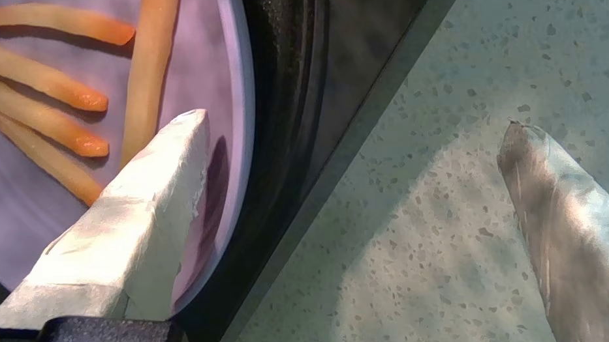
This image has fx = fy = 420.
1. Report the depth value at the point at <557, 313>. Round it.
Somewhere near 0.09m.
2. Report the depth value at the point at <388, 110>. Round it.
Somewhere near 0.18m.
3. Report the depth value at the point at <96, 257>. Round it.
Somewhere near 0.08m.
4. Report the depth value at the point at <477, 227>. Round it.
Somewhere near 0.17m.
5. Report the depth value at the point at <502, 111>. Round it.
Somewhere near 0.16m.
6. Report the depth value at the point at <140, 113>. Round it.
Somewhere near 0.14m.
